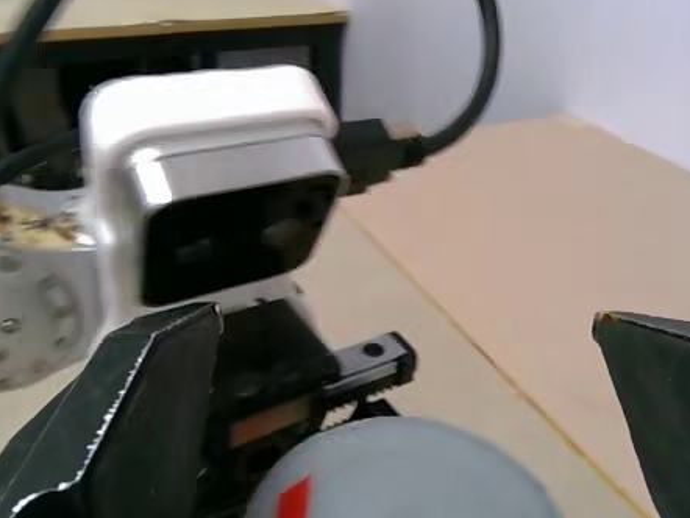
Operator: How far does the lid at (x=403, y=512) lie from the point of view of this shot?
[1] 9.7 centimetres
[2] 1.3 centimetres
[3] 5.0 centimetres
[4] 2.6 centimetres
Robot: [1]
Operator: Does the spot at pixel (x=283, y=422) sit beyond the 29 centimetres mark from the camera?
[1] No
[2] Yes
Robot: [1]
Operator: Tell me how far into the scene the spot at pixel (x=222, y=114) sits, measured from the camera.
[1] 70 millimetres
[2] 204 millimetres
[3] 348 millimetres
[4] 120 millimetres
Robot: [4]
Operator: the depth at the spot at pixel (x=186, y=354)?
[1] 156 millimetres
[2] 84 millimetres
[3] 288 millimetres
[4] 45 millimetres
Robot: [2]
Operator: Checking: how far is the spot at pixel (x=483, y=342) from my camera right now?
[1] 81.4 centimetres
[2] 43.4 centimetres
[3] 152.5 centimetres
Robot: [2]
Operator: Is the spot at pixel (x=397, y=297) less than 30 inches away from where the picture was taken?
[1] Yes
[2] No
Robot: [1]
